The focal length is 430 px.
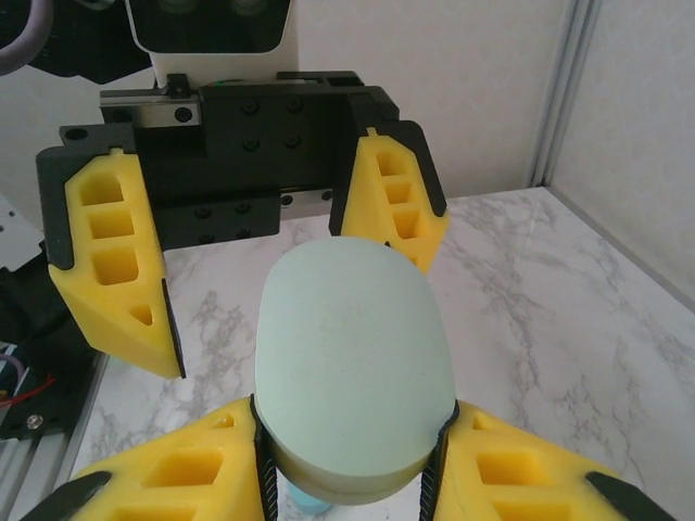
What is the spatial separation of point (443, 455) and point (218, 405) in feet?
1.369

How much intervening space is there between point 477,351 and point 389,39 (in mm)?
472

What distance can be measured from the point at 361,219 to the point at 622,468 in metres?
0.380

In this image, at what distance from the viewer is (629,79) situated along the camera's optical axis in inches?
23.72

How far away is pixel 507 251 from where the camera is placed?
63.2 cm

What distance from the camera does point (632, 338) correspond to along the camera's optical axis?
490 mm

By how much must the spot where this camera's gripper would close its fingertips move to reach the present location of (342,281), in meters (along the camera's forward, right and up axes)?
(0.005, -0.003, 0.031)

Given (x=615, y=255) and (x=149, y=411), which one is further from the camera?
(x=615, y=255)

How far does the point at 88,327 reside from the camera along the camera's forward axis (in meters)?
0.113

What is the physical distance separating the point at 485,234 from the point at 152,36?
611mm

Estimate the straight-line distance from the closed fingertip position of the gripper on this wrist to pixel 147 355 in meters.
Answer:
0.058

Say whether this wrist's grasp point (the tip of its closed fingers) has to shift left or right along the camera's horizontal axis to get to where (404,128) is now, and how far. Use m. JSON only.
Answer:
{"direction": "right", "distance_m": 0.020}

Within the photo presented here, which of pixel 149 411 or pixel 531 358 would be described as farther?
pixel 531 358

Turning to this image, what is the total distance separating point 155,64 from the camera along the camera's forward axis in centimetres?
14.7

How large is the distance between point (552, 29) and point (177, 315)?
719 mm

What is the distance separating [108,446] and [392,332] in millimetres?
432

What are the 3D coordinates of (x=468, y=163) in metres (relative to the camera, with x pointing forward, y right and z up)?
(0.802, 0.226, 0.184)

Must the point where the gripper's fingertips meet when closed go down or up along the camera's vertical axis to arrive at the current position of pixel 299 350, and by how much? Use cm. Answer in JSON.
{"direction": "up", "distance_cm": 1.8}

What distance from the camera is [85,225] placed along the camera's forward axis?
115 mm

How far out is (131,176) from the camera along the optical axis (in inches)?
4.97

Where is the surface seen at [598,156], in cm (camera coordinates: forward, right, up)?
(68.7, 40.8, 16.9)

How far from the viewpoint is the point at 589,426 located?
40.7cm

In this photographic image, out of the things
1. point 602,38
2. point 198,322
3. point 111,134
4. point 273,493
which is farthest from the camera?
point 602,38

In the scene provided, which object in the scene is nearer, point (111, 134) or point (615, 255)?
point (111, 134)

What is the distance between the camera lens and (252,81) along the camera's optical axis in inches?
6.44

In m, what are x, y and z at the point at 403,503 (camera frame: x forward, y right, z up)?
(0.359, 0.046, -0.207)

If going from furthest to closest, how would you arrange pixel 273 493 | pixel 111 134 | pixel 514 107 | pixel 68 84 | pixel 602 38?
pixel 514 107
pixel 602 38
pixel 68 84
pixel 111 134
pixel 273 493
